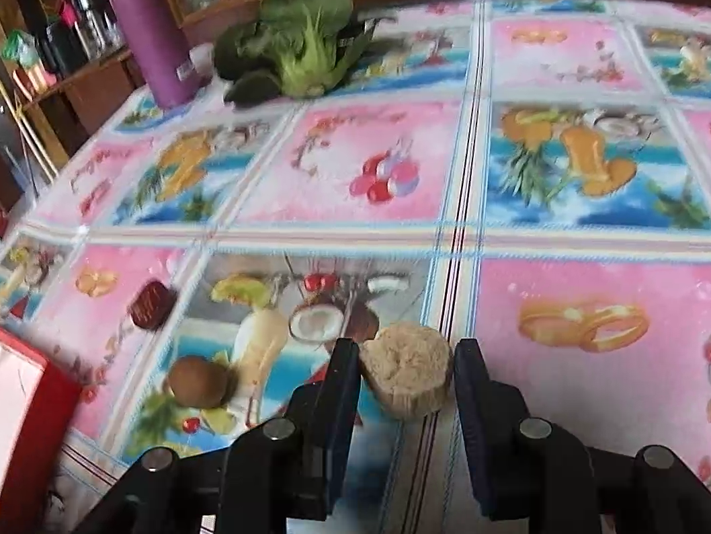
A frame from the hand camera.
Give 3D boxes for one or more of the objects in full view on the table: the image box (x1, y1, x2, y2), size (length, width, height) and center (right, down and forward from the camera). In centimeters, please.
brown round ball: [167, 356, 232, 410], [2.5, 1.7, 1.9], [-6.5, 5.0, 15.9] cm

